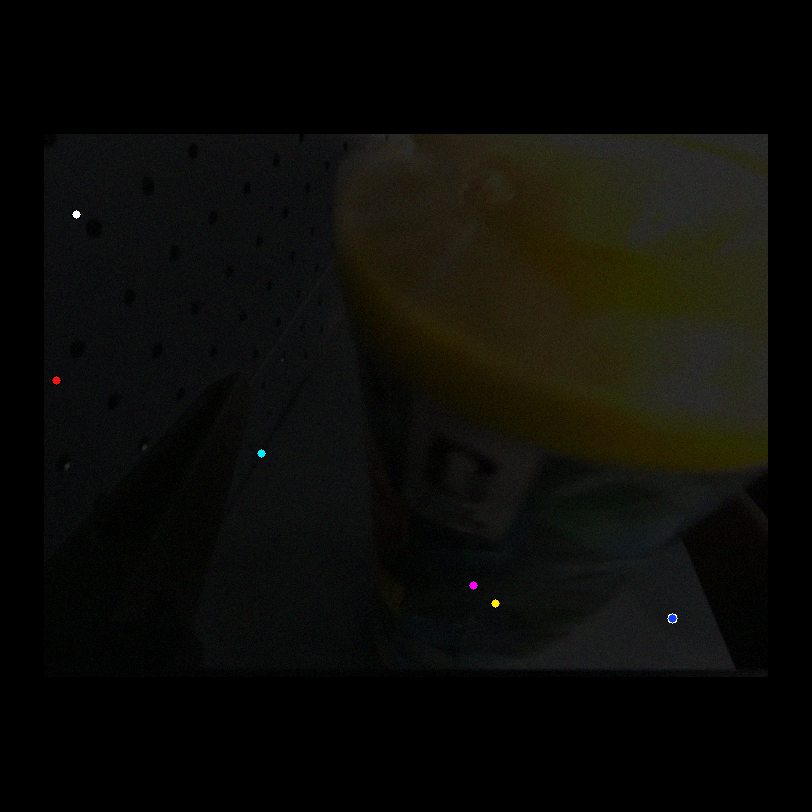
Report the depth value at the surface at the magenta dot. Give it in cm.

9.1cm

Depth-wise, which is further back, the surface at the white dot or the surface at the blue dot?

The surface at the blue dot

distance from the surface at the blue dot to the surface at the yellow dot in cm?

18.1cm

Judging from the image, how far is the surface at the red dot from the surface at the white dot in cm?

4.8cm

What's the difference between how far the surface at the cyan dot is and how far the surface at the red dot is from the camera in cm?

14.3cm

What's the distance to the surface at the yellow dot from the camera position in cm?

9.5cm

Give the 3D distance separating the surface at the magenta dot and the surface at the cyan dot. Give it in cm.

22.2cm

